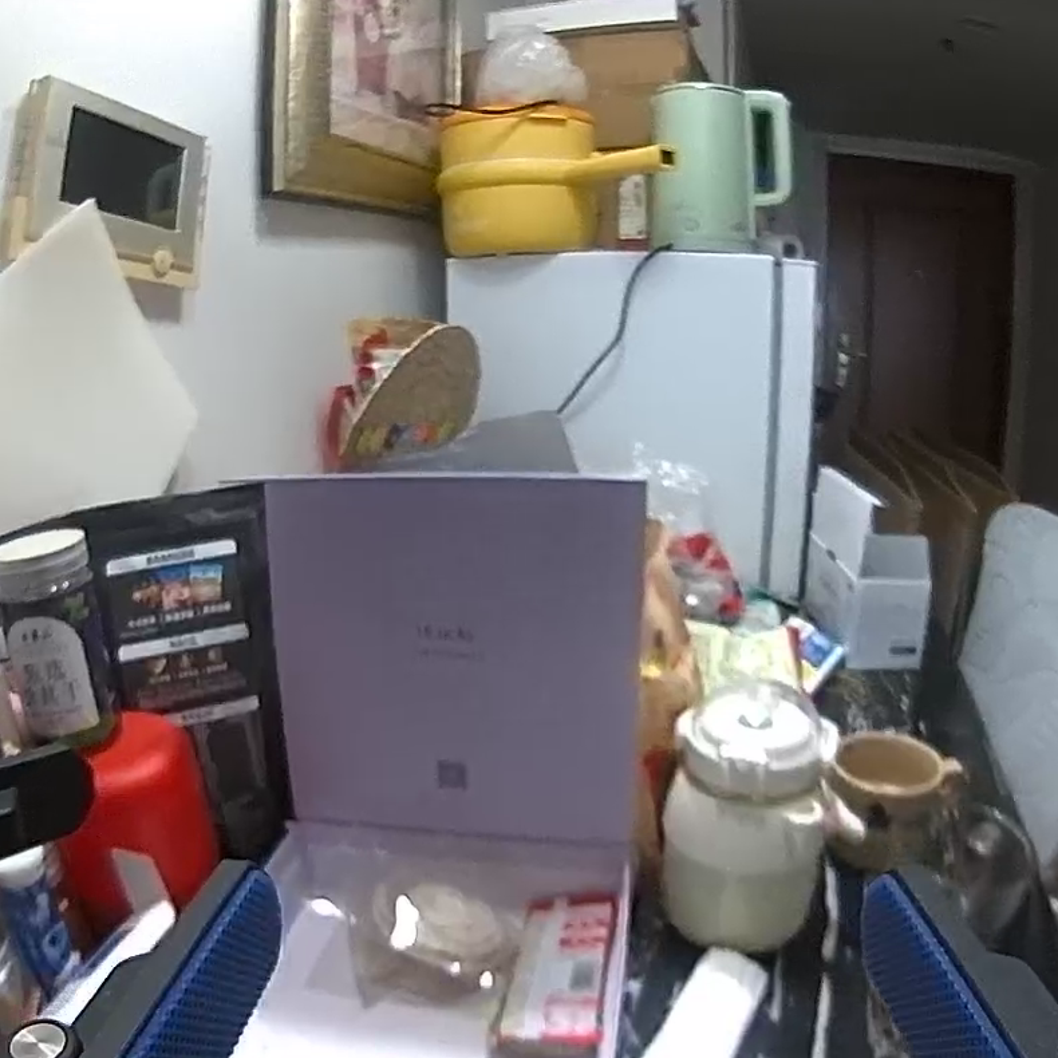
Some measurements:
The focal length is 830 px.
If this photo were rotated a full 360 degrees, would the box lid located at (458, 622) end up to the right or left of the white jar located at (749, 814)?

left

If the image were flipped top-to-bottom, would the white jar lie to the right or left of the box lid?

right

